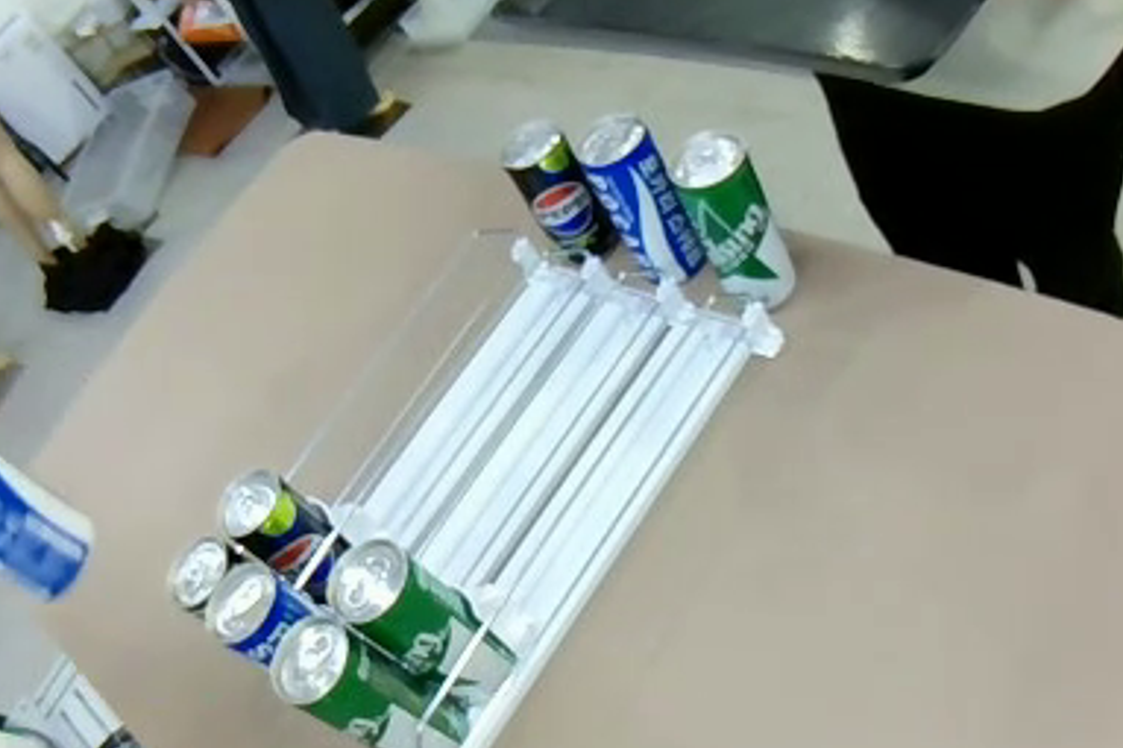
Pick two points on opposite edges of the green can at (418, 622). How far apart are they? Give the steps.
Actual size ≈ 4.9 cm
Edge pixels: (394, 653), (448, 587)
Size in the image = √((448 − 394)² + (653 − 587)²) = 85 px
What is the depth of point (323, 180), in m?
1.076
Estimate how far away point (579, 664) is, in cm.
65.7
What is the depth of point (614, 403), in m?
0.749
